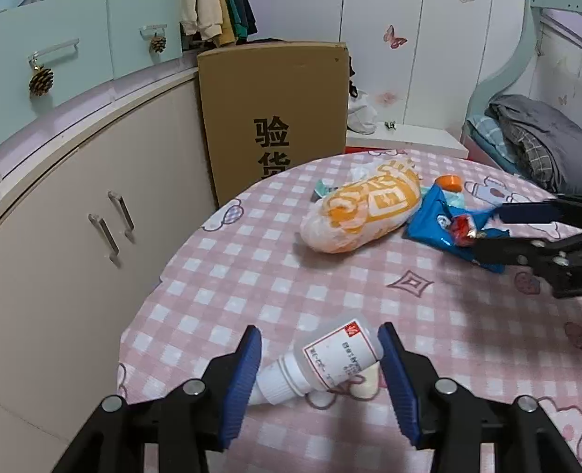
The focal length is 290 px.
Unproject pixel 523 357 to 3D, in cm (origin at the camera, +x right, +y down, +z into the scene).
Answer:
(15.2, 7.7, 13.1)

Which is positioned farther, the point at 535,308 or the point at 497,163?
the point at 497,163

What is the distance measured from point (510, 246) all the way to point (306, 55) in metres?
0.750

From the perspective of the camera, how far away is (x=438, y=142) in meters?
1.245

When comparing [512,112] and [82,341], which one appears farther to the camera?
[512,112]

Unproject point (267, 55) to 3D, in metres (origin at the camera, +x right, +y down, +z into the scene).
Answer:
(-0.077, -0.505, 0.689)

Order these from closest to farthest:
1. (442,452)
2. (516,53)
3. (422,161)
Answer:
1. (442,452)
2. (422,161)
3. (516,53)

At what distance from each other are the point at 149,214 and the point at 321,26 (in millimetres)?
1222

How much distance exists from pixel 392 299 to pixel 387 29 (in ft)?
4.936

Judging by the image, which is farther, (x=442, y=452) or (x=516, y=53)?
(x=516, y=53)

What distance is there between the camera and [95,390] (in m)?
0.376

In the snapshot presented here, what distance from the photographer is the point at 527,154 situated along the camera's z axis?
2.928 feet

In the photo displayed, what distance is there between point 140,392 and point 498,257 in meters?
0.230

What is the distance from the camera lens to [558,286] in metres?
0.101

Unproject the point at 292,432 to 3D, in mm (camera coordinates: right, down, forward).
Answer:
(-1, 96, 118)

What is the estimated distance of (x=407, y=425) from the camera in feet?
0.203

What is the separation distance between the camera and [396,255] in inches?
8.25

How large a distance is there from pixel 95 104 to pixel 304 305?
653 mm

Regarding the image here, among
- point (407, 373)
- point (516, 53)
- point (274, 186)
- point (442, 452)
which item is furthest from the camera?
point (516, 53)

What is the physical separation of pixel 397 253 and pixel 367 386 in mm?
111

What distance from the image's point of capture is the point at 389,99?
1374 mm

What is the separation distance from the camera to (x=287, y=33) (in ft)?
3.875

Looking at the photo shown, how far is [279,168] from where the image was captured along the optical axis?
3.055ft
